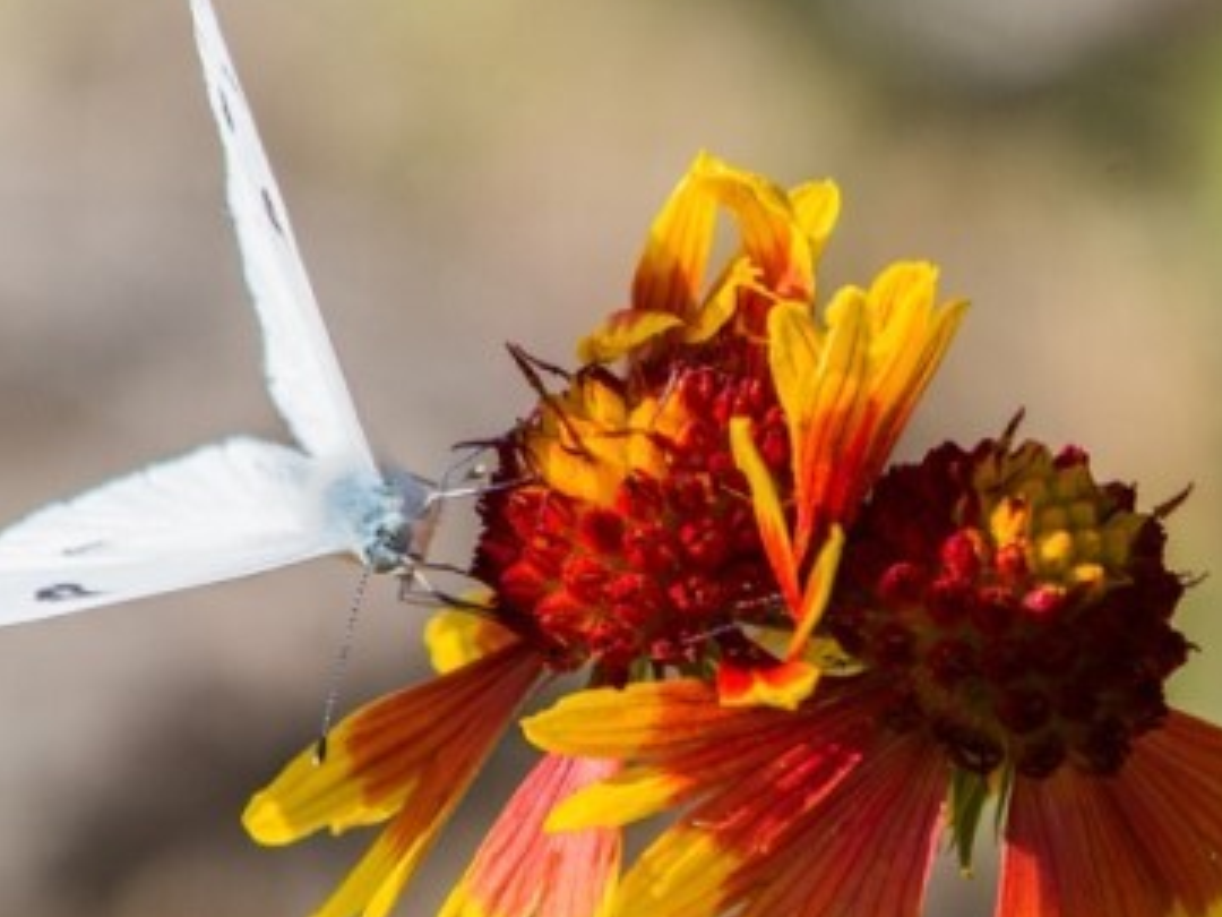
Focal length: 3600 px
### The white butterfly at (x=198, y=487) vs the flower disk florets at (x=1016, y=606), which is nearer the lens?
flower disk florets

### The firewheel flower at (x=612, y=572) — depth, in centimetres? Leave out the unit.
14.0

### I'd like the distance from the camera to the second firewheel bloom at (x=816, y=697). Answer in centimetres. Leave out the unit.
13.9

